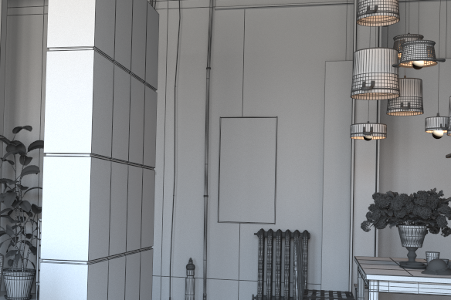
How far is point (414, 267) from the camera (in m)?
5.364
